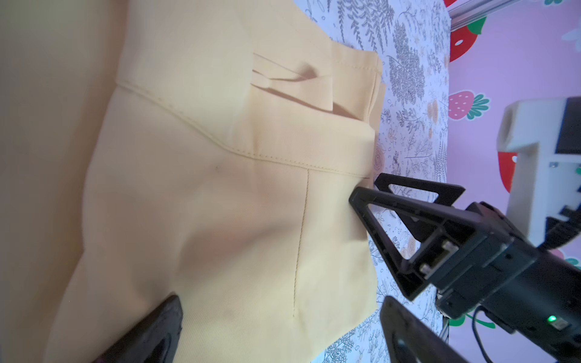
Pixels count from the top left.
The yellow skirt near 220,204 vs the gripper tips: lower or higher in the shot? higher
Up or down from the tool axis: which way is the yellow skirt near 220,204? up
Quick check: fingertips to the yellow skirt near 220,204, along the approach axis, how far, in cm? 3.1
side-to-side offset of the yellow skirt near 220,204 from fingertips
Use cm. left 3.2
